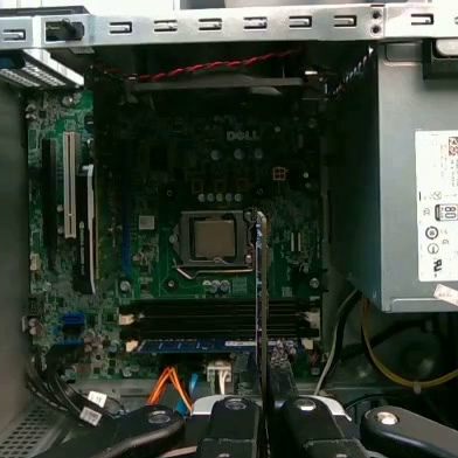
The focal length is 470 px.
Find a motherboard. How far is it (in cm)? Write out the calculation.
Position in the image: (148, 186)
Edges: (30, 235), (322, 231)
Size in the image = sqrt((322 - 30)^2 + (235 - 231)^2) = 292 px
True size: about 24.3 cm
Distance from the camera = focal length * true size / size in the image = 470 * 24.3 / 292 = 39.1 cm
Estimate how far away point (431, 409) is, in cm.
36.4
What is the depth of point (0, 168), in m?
0.353
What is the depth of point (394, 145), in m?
0.239
